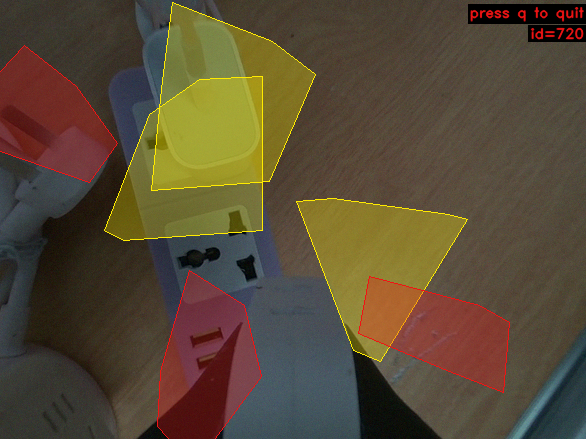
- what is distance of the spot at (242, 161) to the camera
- 11.5 cm
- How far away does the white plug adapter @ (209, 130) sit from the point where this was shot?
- 10.4 cm
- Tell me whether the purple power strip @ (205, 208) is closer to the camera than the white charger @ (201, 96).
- no
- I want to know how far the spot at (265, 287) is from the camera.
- 8.6 cm
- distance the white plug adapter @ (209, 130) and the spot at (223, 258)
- 5.9 cm
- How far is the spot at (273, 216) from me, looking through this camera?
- 18.0 cm
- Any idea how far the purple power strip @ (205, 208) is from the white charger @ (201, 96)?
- 5.5 cm
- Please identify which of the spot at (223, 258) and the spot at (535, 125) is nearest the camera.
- the spot at (223, 258)
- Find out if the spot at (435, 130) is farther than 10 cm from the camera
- yes
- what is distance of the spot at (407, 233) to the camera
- 19.2 cm
